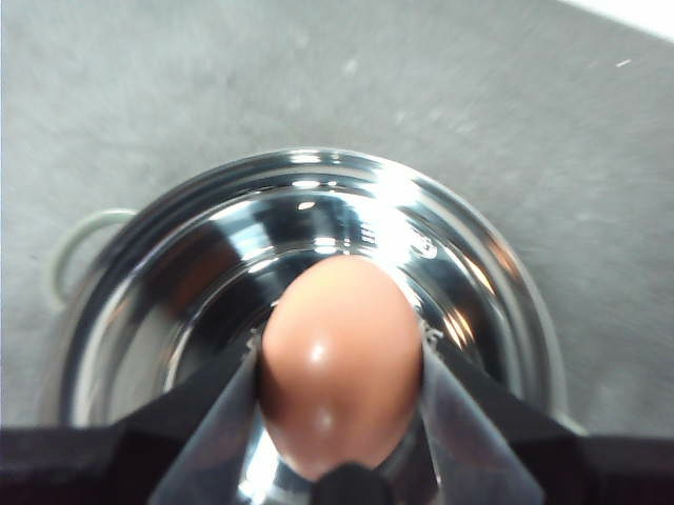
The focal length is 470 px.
camera to the egg located at column 339, row 364 distance pls
(A) 7.4 centimetres
(B) 10.7 centimetres
B
how far away is the point at column 303, row 54 from the camera in this shot
(A) 22.4 centimetres
(B) 10.5 centimetres
(C) 47.8 centimetres
(D) 102.0 centimetres
C
camera to the point at column 240, row 197 distance pls
(A) 25.2 centimetres
(B) 88.8 centimetres
(C) 47.3 centimetres
A
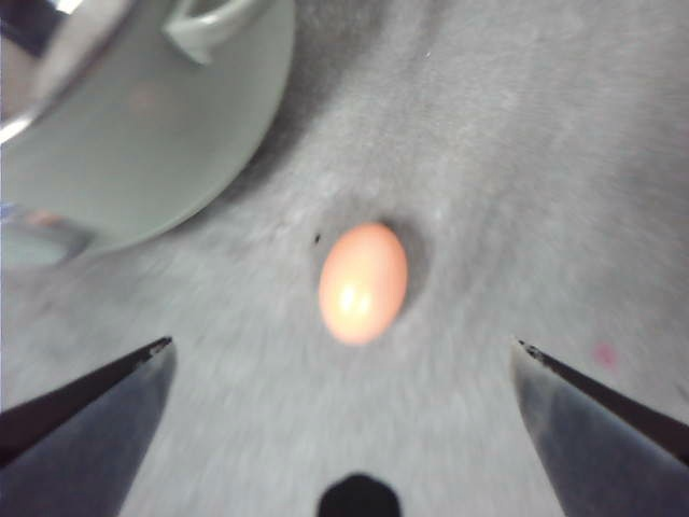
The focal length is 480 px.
camera to the pot located at column 163, row 129 distance pls
(A) 85.2 centimetres
(B) 20.4 centimetres
(C) 41.7 centimetres
B
how far away is the egg located at column 363, row 282 from the camera in this shot
(A) 23.0 centimetres
(B) 65.2 centimetres
(C) 38.7 centimetres
A
camera to the point at column 670, row 187 distance pls
(A) 24.3 centimetres
(B) 45.5 centimetres
A
